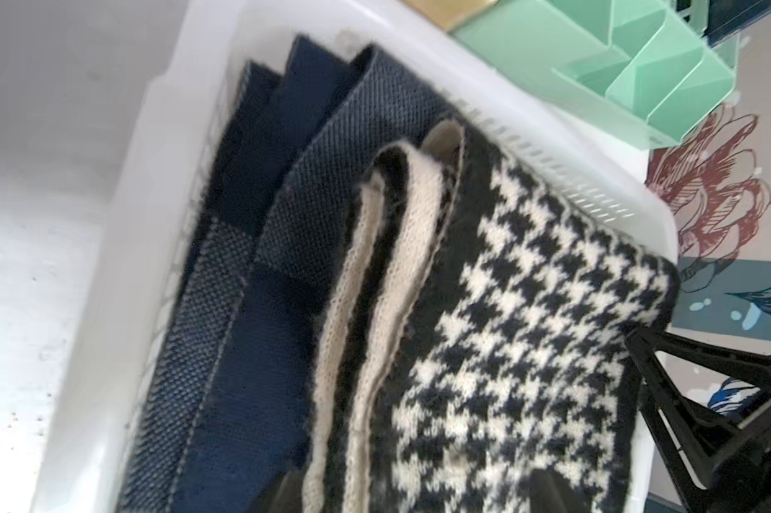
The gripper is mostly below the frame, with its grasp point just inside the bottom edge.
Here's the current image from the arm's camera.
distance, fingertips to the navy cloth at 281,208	11 centimetres.
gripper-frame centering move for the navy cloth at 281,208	Left: 5 centimetres; up: 3 centimetres.
